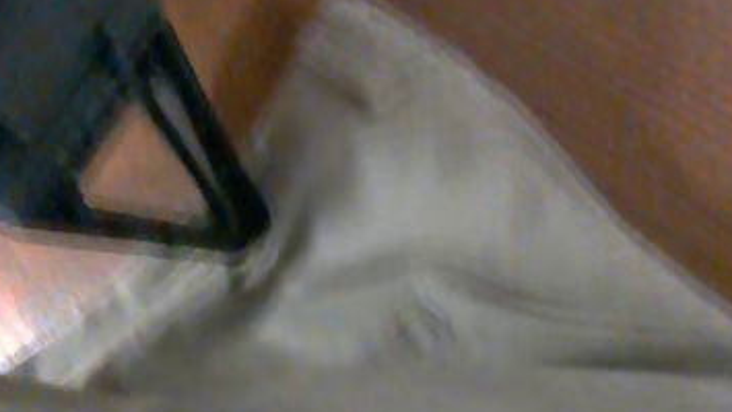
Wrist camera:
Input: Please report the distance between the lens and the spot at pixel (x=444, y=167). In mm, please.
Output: 200 millimeters.
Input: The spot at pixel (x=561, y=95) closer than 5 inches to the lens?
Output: No.
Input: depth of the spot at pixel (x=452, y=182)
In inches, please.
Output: 7.8 inches.
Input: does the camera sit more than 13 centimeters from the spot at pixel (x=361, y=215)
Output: Yes.
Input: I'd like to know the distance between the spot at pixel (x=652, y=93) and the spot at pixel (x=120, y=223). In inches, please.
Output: 5.8 inches.
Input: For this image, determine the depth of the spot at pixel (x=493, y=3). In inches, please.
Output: 8.2 inches.
